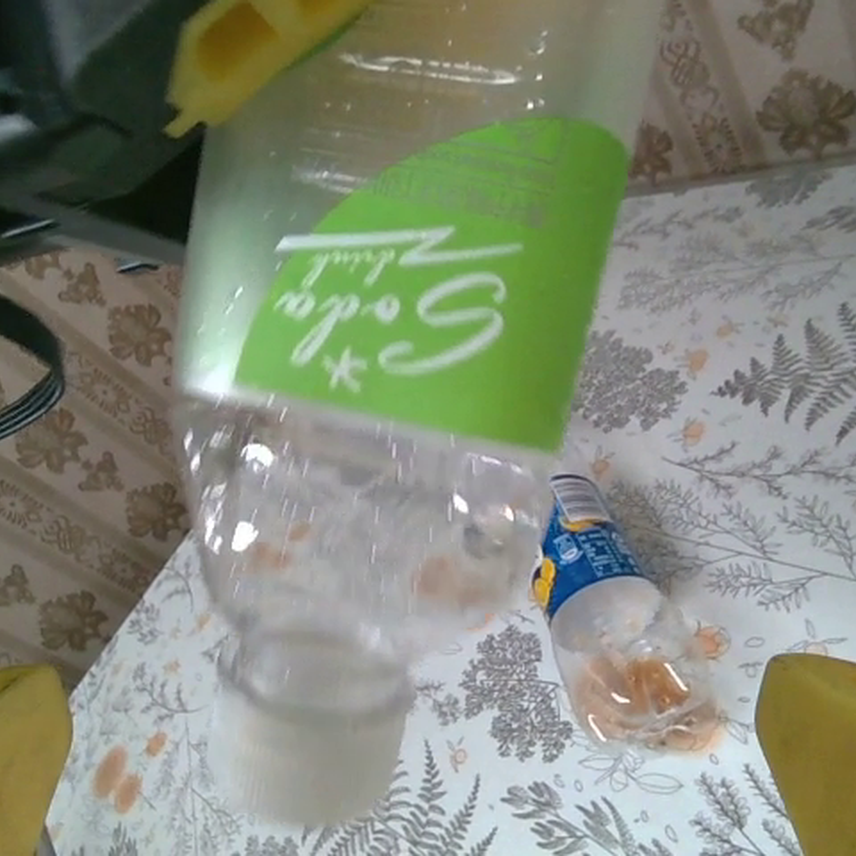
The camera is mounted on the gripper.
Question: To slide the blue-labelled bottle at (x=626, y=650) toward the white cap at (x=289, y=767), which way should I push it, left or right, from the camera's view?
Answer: Left

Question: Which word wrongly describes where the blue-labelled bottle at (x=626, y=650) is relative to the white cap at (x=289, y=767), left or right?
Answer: Left

